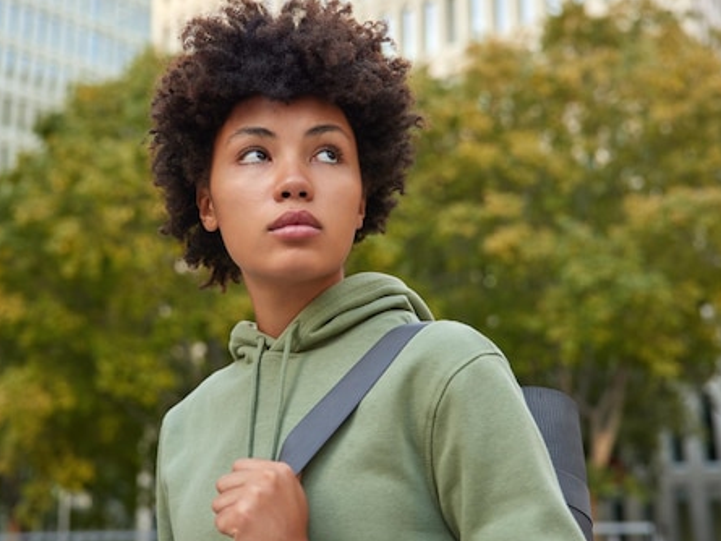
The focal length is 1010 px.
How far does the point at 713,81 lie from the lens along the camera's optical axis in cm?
1709

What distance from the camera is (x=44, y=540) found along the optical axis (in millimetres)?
16756

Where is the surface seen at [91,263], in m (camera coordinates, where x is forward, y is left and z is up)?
(16.18, 4.36, 0.12)

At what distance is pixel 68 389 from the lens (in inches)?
703

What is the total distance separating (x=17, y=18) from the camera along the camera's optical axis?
2802 inches

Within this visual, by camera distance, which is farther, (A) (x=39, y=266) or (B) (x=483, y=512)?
(A) (x=39, y=266)

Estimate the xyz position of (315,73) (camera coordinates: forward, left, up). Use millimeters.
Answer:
(1803, 81, 353)

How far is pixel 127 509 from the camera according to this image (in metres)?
30.6

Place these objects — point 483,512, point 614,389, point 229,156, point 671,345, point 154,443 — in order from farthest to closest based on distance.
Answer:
point 154,443 → point 614,389 → point 671,345 → point 229,156 → point 483,512

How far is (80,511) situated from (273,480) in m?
39.7

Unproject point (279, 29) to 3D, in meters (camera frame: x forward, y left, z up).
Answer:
(1.87, 0.15, 0.45)

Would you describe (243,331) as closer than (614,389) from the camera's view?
Yes

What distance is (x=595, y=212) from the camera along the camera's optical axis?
1840 cm

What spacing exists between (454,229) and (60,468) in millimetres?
8907

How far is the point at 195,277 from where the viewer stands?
17336 millimetres

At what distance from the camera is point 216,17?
1925mm

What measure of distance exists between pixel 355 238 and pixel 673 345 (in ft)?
48.7

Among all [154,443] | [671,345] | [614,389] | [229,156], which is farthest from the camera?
[154,443]

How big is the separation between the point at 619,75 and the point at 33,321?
1108 cm

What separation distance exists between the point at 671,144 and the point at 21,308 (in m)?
11.7

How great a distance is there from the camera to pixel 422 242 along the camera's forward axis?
62.8 ft

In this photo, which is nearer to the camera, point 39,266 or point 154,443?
point 39,266

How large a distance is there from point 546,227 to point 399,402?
16.3 meters
